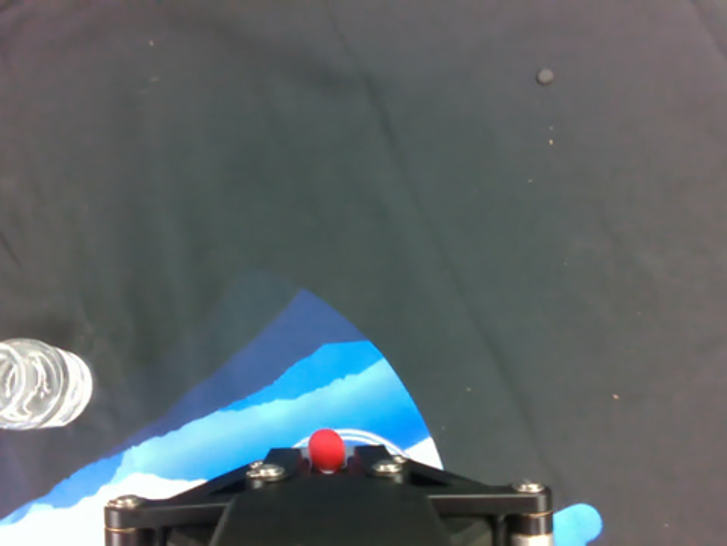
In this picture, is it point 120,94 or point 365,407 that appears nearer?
point 365,407

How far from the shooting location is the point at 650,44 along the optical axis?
445 millimetres

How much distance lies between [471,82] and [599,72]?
0.080m

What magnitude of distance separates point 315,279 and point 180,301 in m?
0.082

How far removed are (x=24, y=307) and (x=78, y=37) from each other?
0.588ft

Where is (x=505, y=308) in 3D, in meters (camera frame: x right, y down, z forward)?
(0.083, 0.021, 0.407)

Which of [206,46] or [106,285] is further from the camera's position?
[206,46]

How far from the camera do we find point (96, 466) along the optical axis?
385 mm

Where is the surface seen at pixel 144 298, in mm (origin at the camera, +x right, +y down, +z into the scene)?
(-131, 15, 406)

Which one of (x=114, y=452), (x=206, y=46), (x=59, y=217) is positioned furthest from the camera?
(x=206, y=46)

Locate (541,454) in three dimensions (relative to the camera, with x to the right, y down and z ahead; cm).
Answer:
(10.0, 10.2, 38.9)

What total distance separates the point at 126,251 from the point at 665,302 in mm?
321

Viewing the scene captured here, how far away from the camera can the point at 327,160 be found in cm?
42.7

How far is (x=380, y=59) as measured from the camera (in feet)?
1.448

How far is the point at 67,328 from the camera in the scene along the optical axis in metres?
0.401

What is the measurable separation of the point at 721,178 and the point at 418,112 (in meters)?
0.186

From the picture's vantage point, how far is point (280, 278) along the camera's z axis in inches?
16.13

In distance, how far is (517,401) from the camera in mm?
395

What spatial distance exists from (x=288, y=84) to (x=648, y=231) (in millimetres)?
239

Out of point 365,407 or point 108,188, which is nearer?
point 365,407

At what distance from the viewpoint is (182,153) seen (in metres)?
0.426

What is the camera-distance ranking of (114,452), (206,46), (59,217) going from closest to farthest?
(114,452), (59,217), (206,46)

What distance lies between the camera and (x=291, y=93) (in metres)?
0.436
